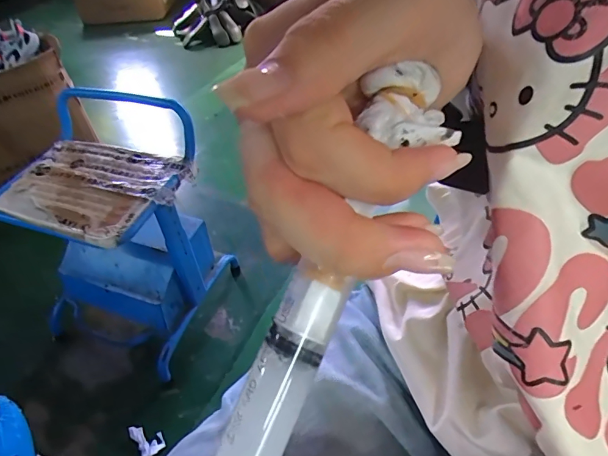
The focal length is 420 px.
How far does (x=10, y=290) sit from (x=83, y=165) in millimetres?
681

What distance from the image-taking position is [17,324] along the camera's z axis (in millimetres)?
1162

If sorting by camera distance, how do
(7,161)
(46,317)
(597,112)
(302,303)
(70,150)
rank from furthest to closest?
(7,161) > (46,317) > (70,150) > (597,112) > (302,303)

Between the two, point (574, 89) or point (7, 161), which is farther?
point (7, 161)

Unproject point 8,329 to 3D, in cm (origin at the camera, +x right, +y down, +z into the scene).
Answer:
(-84.9, 29.2, 114.7)

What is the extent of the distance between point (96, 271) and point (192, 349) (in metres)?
0.311

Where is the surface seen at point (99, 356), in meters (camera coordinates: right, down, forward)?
(-0.520, 0.328, 1.035)

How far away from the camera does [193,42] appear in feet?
8.542

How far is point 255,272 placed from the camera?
126.2cm

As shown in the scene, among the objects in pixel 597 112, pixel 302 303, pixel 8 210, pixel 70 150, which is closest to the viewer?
pixel 302 303

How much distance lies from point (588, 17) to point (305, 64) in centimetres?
10.2

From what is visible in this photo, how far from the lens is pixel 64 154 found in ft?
3.044

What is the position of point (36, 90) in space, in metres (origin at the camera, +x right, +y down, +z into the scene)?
(-0.856, -0.440, 1.282)

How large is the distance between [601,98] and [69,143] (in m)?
1.058

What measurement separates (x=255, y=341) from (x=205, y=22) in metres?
2.257

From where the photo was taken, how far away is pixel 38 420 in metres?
0.971

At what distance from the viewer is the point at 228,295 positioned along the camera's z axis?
1192 millimetres

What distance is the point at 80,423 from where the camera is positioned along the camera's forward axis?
3.197 feet

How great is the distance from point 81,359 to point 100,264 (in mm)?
264

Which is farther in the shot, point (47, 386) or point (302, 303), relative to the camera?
point (47, 386)

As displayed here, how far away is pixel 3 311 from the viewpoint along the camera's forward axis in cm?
119.1

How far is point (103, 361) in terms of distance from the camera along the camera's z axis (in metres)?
1.028

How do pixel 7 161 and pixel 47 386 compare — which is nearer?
pixel 47 386
